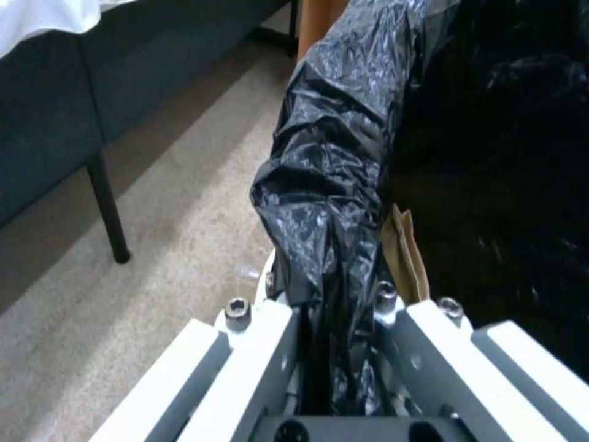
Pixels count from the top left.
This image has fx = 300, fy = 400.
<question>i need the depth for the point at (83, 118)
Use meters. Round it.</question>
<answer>0.38 m</answer>
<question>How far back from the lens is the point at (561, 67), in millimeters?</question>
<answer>161 mm</answer>
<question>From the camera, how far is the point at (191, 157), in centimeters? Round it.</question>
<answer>77 cm</answer>
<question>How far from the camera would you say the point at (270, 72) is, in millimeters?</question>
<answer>1151 mm</answer>
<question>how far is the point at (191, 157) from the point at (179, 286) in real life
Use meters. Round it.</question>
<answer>0.32 m</answer>
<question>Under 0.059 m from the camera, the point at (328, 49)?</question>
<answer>nope</answer>
